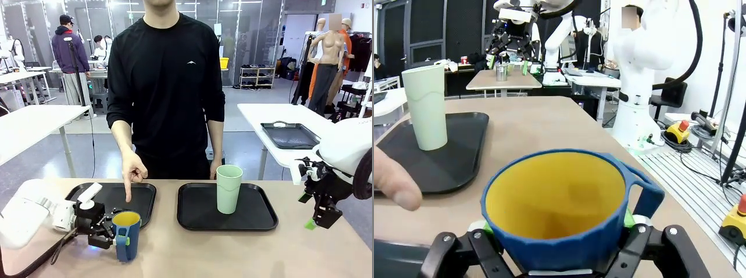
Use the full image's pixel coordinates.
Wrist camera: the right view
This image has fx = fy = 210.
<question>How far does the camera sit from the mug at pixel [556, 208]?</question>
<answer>~0.14 metres.</answer>
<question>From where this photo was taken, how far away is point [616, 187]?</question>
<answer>~0.11 metres.</answer>
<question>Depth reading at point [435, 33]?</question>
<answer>~3.51 metres.</answer>
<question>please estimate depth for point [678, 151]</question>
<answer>~0.75 metres.</answer>
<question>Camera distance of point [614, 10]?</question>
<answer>~3.43 metres.</answer>
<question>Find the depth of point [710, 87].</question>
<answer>~2.06 metres.</answer>
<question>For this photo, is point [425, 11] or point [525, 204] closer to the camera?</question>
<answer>Point [525, 204].</answer>
